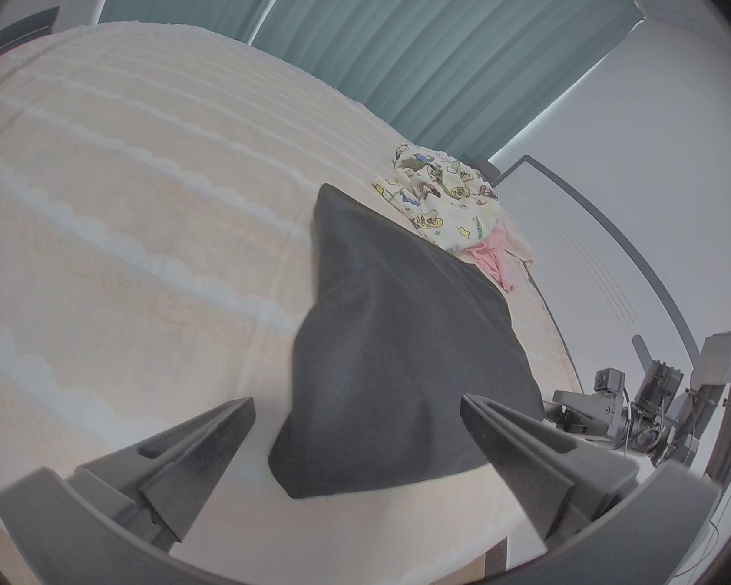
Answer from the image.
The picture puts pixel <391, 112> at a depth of 123.1 centimeters.
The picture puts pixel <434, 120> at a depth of 126.7 centimeters.
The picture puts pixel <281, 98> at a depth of 33.6 centimeters.
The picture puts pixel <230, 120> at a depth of 19.4 centimeters.
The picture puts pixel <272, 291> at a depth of 12.7 centimeters.
